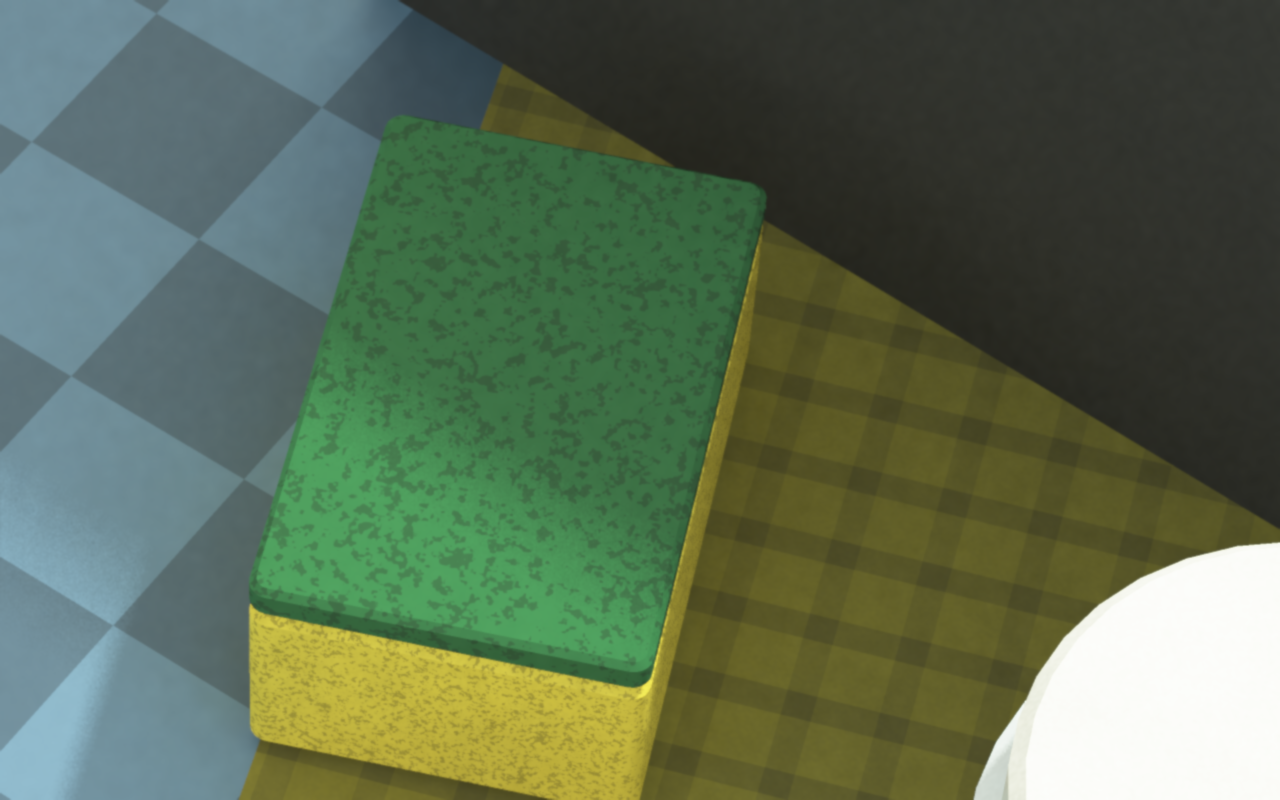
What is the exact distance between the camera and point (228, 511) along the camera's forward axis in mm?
821

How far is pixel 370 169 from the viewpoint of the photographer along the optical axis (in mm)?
861

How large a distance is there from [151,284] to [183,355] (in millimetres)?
14

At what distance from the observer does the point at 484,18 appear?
2.851ft

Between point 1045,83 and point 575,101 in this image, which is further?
point 575,101

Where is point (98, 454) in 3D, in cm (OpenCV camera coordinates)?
(-8.1, 0.8, 82.6)

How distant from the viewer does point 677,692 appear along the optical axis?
2.646ft

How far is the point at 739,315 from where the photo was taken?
2.631 ft

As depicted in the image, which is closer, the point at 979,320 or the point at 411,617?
the point at 411,617

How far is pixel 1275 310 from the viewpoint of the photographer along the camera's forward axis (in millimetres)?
794

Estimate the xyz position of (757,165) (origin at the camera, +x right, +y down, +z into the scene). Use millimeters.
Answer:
(18, -36, 850)

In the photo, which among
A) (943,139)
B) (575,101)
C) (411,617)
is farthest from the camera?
(575,101)

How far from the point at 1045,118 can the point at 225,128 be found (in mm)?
141

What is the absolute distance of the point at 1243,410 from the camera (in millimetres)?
815

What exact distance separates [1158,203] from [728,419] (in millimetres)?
76

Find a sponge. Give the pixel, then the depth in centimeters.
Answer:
(505,463), 78.0 centimeters

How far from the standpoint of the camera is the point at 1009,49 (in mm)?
791

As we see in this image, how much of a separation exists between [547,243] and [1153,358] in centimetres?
9.3
